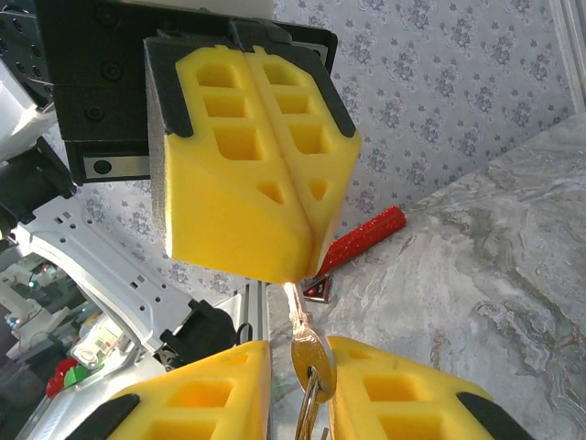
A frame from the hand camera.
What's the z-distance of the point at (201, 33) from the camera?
0.11 m

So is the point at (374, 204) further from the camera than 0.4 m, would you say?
yes

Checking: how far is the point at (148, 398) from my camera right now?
0.06 m

